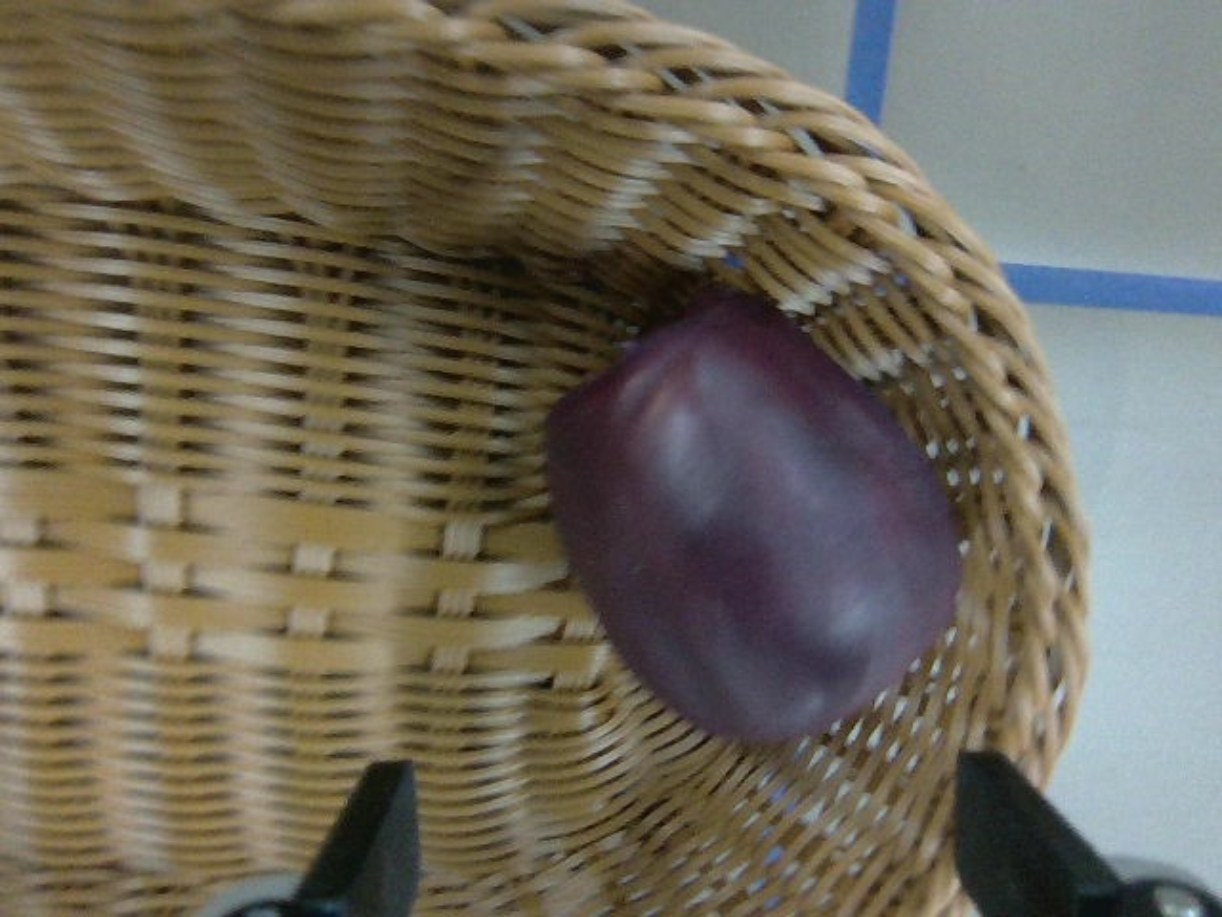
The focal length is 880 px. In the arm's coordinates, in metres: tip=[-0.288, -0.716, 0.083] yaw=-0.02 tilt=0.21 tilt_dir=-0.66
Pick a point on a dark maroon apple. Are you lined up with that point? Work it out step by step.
Dark maroon apple: at (757, 526)
Going straight down, the gripper lands at: (655, 722)
Error right in the image ≈ 0.016 m
Error up in the image ≈ 0.045 m
Image right, in the arm's axes = (cos(yaw), sin(yaw)) = (cos(-0.02), sin(-0.02)) = (1.000, -0.020)
Image up, in the arm's axes = (-sin(yaw), cos(yaw)) = (0.020, 1.000)
Move = error right · image right + error up · image up = 0.016 · (1.000, -0.020) + 0.045 · (0.020, 1.000) = (0.017, 0.045) m
Goal = tip + move = (-0.288, -0.716) + (0.017, 0.045) = (-0.271, -0.671) m
Length of the move = √(0.017² + 0.045²) = 0.048 m
Lined up (within 0.02 m)? 0.048 ≥ 0.02, so no
